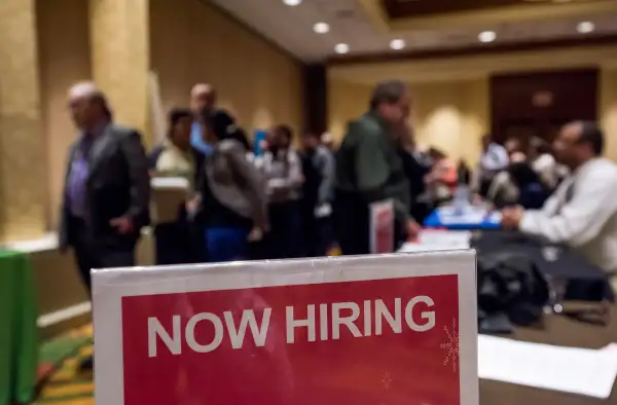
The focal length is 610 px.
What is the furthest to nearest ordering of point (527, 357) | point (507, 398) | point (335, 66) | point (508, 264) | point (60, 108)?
point (335, 66), point (60, 108), point (508, 264), point (527, 357), point (507, 398)

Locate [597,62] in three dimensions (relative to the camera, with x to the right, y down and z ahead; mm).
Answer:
(4392, -2130, 9203)

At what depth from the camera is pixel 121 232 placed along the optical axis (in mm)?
2586

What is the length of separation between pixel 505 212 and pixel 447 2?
17.6 feet

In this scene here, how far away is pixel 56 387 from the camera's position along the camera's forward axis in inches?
102

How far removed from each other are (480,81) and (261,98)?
4.71 m

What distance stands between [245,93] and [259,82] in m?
0.67

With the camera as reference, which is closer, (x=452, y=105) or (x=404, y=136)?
(x=404, y=136)

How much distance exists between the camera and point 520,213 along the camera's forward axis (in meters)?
2.47

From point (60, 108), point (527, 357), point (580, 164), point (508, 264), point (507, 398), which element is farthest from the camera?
point (60, 108)

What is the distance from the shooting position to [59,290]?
3.46 meters

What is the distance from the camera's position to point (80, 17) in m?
3.91

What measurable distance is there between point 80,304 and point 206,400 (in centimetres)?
336

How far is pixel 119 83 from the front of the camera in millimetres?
3992

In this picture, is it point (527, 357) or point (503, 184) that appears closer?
point (527, 357)

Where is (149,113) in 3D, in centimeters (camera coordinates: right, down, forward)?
(-111, -62, 422)

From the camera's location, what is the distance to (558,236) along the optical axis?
2.24 meters

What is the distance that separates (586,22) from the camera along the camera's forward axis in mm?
7461

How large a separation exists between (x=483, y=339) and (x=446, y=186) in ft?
14.7

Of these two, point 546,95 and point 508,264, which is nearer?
point 508,264

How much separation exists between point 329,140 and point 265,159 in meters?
2.14

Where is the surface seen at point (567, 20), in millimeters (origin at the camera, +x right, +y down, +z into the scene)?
(3078, -2172, 7219)

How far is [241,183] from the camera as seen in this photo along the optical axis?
286cm
